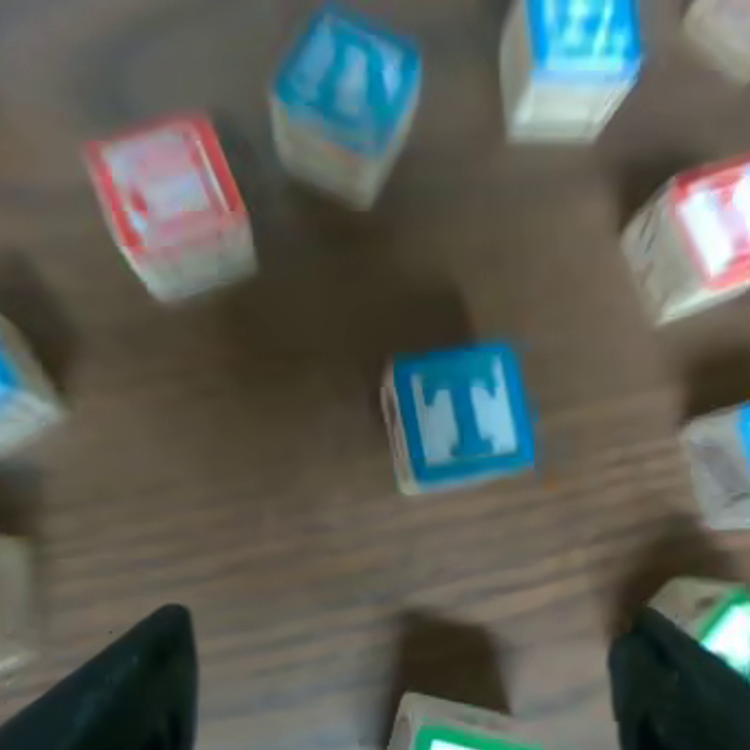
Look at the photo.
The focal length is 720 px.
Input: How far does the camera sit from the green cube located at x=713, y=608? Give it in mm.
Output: 169 mm
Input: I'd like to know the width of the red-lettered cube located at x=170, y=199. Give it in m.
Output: 0.031 m
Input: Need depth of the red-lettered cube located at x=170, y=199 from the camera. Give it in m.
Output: 0.170 m
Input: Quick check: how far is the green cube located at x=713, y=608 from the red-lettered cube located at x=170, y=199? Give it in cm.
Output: 16.2 cm
